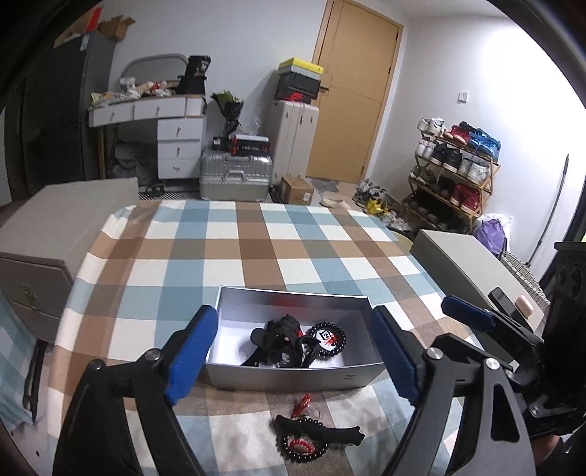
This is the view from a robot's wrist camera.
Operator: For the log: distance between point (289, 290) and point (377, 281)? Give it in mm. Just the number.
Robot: 175
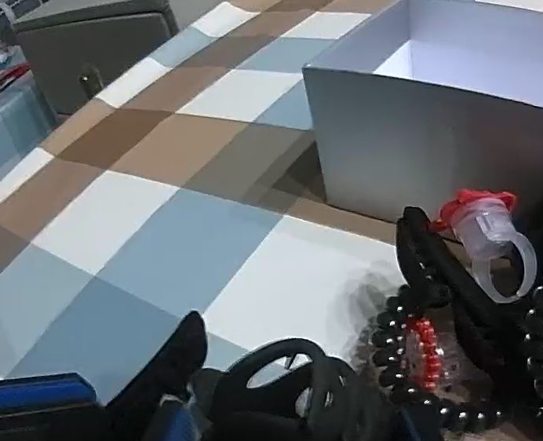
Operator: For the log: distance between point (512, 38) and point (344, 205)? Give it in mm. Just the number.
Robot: 115
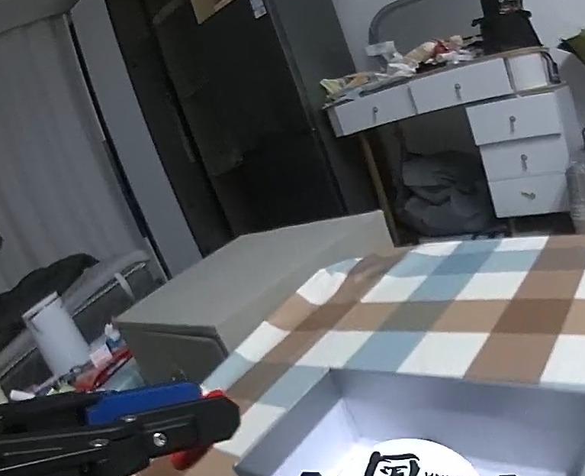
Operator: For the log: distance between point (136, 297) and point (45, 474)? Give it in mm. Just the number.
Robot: 1803
